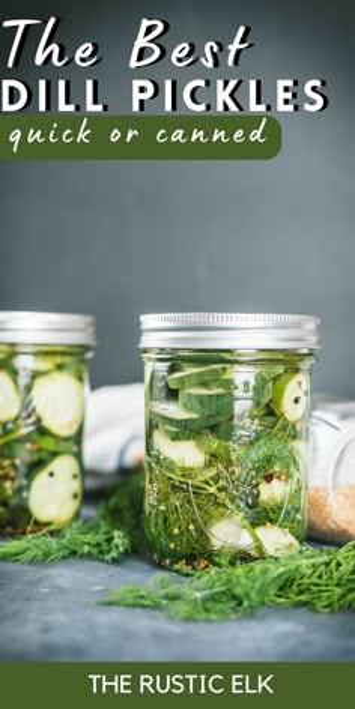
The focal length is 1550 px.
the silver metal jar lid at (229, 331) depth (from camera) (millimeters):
780
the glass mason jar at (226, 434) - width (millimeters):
80
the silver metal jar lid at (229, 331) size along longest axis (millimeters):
89
